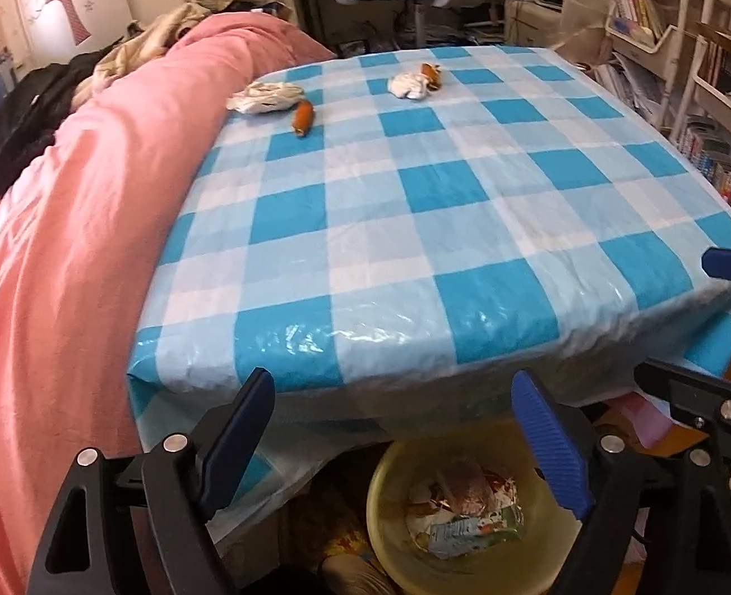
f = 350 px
the spot at (342,468) distance from lens (cm) ... 46.1
farther of the spot at (293,285) and the spot at (154,185) ... spot at (154,185)
depth reading for the spot at (273,247) (cm) ... 22.3
